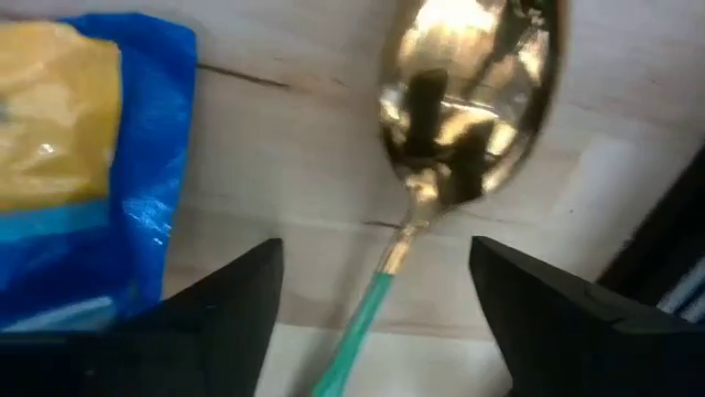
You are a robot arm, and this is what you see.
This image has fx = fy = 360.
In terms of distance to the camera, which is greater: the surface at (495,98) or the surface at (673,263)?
the surface at (673,263)
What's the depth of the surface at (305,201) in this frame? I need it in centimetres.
10.2 centimeters
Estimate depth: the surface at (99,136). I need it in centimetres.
6.5 centimeters
